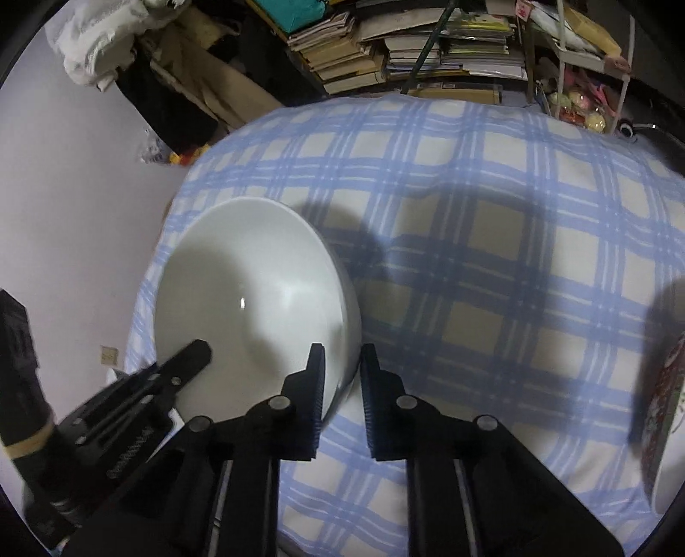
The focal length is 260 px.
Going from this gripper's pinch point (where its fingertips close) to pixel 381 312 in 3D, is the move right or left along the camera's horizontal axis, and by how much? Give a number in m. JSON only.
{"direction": "right", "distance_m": 0.020}

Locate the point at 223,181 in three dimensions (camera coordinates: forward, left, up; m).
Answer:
(0.255, 0.131, 0.114)

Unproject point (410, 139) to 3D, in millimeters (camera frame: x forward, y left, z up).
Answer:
(164, -49, 104)

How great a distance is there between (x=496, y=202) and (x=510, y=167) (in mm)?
28

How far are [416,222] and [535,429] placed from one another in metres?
0.131

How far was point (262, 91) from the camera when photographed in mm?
654

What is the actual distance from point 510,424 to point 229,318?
182 mm

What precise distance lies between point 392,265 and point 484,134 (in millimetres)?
111

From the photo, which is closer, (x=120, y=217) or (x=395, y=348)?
(x=395, y=348)

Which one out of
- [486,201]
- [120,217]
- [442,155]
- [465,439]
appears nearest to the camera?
[465,439]

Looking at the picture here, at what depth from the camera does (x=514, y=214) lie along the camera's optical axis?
0.118 meters

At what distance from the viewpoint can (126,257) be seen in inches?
32.10

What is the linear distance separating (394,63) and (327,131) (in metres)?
0.651

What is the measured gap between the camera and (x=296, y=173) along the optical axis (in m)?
0.200

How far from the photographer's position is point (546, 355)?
0.097m

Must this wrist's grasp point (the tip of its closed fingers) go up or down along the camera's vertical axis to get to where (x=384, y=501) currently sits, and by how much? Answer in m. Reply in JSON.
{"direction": "down", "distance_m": 0.086}

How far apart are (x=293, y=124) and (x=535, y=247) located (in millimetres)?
241

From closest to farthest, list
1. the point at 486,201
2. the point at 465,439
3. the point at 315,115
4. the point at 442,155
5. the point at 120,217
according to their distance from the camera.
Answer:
1. the point at 465,439
2. the point at 486,201
3. the point at 442,155
4. the point at 315,115
5. the point at 120,217

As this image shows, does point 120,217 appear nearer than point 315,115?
No

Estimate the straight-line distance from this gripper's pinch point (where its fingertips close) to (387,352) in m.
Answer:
0.022

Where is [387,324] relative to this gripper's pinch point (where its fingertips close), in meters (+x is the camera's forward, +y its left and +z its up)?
(0.005, -0.023, 0.016)

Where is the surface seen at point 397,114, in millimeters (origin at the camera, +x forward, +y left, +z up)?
(176, -45, 136)

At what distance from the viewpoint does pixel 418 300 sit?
0.131 meters

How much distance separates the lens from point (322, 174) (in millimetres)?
187

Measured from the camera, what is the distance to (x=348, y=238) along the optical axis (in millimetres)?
163

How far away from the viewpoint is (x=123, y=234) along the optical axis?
77.4cm
